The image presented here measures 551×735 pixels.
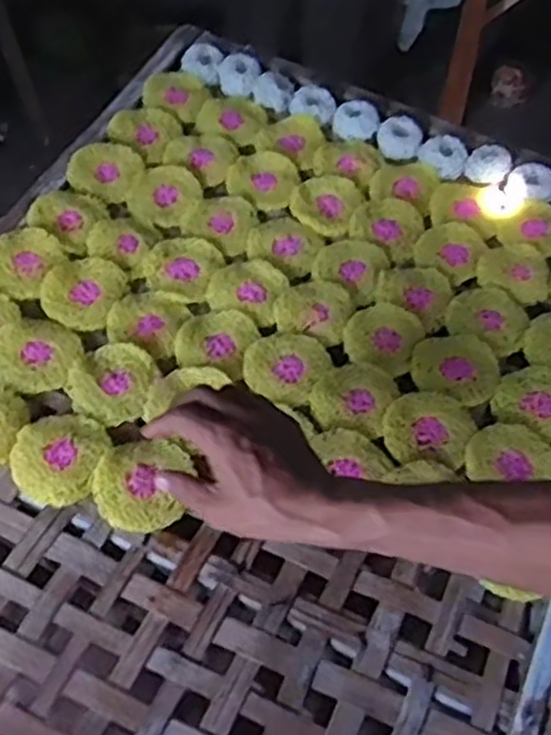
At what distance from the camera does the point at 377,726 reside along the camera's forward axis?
51.4cm

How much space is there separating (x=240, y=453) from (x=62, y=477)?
0.181 m

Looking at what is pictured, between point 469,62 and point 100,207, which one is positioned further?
point 469,62

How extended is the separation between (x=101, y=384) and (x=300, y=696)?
1.004ft

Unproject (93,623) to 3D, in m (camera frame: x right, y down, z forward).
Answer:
(-0.131, 0.184, 0.552)

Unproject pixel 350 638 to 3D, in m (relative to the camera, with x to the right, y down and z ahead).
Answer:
(0.054, 0.194, 0.547)

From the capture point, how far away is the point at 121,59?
7.661ft

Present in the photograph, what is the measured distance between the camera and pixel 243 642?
54.1 centimetres

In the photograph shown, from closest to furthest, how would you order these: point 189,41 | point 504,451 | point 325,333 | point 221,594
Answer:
point 221,594
point 504,451
point 325,333
point 189,41

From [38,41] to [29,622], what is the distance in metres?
2.246

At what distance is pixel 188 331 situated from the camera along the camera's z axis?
2.332 ft

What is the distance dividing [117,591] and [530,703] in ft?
0.986

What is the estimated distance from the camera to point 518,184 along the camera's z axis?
81.9 cm

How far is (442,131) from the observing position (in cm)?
86.9

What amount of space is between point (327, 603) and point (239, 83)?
60.2 cm

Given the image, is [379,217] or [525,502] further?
[379,217]

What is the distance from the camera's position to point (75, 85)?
7.921 ft

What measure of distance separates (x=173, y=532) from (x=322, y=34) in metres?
1.619

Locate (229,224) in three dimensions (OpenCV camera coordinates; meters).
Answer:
(-0.045, -0.142, 0.786)

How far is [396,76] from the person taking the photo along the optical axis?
2.064m

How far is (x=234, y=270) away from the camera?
29.48 inches

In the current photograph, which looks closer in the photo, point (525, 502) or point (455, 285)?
point (525, 502)

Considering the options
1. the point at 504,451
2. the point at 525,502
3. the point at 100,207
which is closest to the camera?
the point at 525,502
